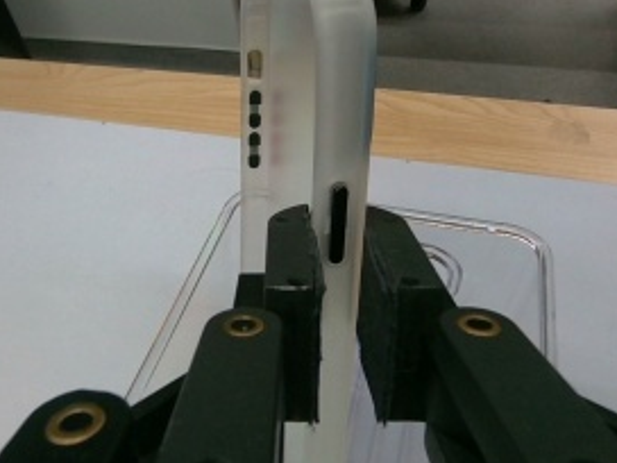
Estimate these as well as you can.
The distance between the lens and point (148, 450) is 0.061 m.
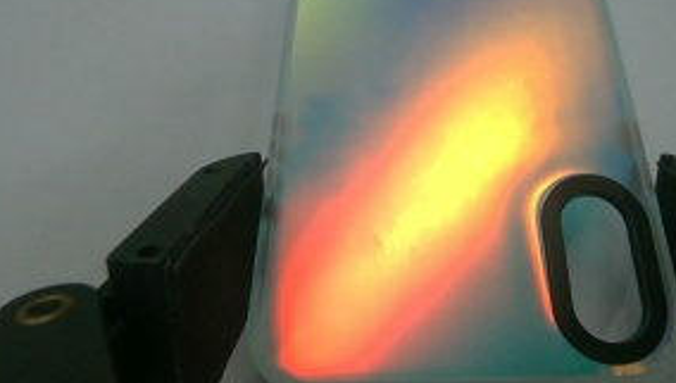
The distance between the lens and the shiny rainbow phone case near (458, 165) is 0.085 m.
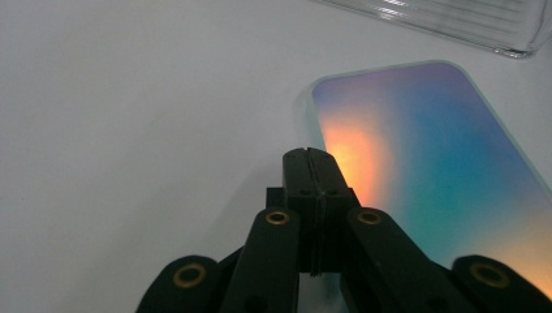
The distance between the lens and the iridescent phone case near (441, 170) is 0.115 m.
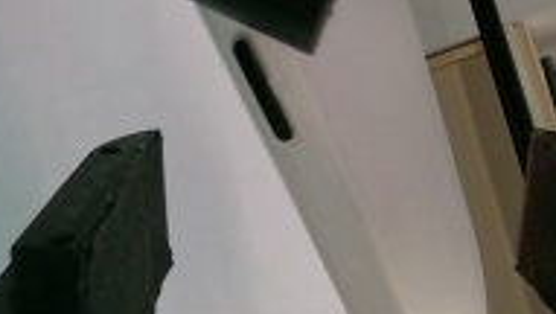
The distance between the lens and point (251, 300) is 0.306 m.
